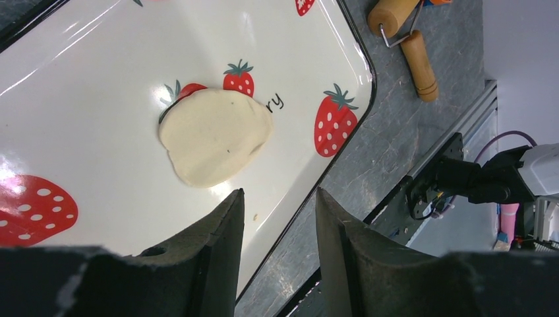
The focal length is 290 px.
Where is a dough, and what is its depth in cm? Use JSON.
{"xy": [216, 127], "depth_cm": 25.2}
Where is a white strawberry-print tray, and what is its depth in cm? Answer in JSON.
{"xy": [117, 56], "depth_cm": 20.2}
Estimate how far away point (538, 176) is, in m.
0.389
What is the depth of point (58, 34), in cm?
18.1
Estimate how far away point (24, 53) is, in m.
0.174
